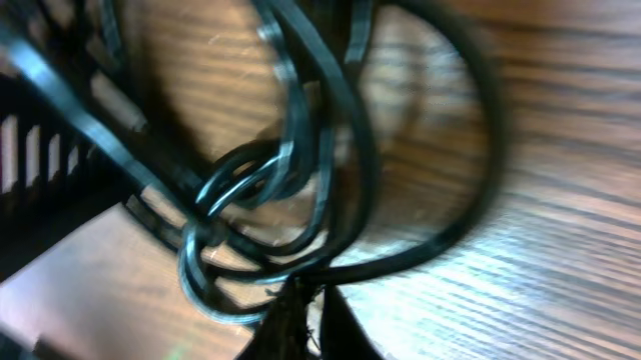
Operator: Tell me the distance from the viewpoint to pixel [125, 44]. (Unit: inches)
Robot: Its depth is about 4.4 inches.
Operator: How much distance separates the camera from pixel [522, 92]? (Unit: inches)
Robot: Close to 2.7 inches.
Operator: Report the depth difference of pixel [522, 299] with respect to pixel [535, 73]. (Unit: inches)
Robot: Around 1.0 inches deeper.
